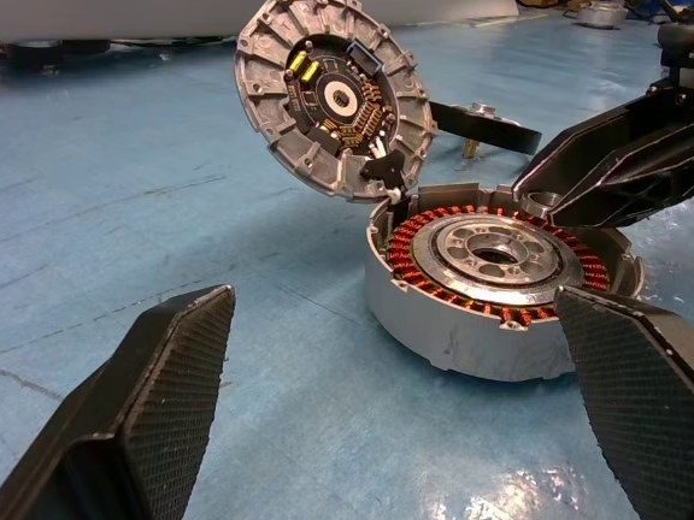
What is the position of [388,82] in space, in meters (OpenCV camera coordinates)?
(0.018, -0.078, 0.207)

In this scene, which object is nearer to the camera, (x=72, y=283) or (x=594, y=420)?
(x=594, y=420)

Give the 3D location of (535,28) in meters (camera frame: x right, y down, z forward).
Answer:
(0.353, -0.436, 0.877)

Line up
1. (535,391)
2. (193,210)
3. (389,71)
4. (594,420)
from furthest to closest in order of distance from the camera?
(193,210) → (389,71) → (535,391) → (594,420)

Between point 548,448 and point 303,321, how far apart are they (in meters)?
0.091

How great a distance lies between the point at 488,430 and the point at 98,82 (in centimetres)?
46.2

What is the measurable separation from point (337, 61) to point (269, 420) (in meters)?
0.145

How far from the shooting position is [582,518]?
0.380 ft

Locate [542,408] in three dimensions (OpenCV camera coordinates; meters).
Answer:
(0.061, 0.046, 0.145)

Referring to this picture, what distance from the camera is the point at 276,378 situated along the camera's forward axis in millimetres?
153

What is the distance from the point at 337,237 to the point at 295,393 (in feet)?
0.315

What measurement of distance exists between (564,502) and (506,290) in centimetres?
6.1

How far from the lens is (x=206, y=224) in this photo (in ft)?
0.767

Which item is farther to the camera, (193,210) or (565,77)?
(565,77)

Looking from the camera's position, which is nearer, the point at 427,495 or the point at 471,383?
the point at 427,495

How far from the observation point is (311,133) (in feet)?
0.598

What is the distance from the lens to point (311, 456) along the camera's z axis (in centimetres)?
12.9

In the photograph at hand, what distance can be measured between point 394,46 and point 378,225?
0.290 feet

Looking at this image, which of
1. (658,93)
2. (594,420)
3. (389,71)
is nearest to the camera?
(594,420)

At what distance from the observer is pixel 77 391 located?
0.066 meters

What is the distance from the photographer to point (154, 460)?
67 mm

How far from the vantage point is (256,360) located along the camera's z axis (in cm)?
15.9

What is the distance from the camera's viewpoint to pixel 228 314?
0.100 metres
